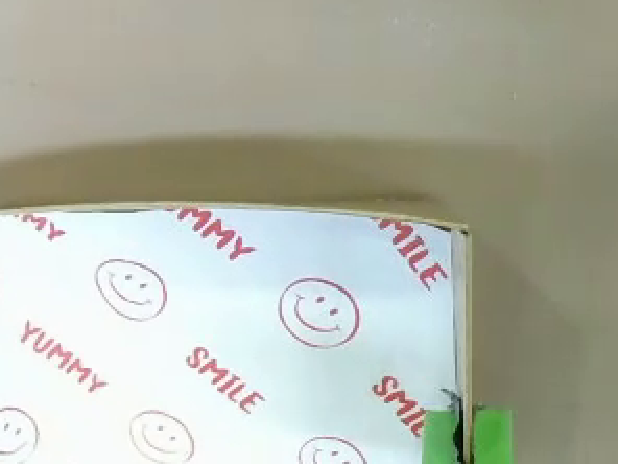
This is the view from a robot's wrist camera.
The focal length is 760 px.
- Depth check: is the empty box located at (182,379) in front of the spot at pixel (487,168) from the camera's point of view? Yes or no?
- no
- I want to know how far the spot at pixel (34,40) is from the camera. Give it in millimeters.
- 151 millimeters
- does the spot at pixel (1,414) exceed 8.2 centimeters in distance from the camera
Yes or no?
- yes
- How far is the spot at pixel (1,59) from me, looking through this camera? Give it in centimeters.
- 15.5 centimeters
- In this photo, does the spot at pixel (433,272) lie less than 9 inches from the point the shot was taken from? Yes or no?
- yes
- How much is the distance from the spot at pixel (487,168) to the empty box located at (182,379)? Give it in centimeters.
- 8.2 centimeters
